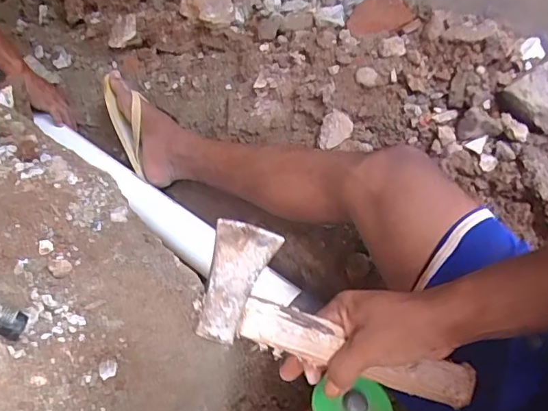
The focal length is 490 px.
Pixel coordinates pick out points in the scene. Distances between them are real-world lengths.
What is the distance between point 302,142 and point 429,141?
19.7 cm

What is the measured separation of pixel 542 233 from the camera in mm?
767

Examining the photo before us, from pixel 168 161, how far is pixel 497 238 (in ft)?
1.82

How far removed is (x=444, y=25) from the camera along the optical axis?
0.87m

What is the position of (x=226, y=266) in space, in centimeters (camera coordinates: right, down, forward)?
(-4.1, 5.1, 40.4)

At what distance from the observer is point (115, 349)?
0.56 meters

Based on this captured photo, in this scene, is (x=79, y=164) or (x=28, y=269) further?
(x=79, y=164)

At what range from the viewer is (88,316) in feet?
1.83

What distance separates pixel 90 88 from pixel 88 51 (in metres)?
0.09

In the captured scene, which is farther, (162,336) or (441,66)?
(441,66)

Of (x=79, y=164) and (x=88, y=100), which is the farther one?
(x=88, y=100)

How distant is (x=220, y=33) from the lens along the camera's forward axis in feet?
3.25

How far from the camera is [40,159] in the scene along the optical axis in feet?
2.29

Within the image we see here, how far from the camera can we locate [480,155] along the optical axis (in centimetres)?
80.0

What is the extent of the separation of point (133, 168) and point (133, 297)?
390 mm

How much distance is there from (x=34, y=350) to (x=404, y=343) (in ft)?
1.26

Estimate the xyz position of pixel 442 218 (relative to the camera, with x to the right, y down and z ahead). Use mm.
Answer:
(197, 18, 617)

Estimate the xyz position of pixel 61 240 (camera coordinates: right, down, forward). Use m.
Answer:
(-0.282, 0.046, 0.615)

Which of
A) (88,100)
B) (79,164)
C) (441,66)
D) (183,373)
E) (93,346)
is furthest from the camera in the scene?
(88,100)

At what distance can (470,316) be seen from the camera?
0.41 metres

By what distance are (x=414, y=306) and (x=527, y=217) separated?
438 mm

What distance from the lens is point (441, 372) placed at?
46.3 cm

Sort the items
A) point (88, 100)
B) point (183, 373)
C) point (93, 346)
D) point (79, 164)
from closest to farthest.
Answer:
point (93, 346), point (183, 373), point (79, 164), point (88, 100)
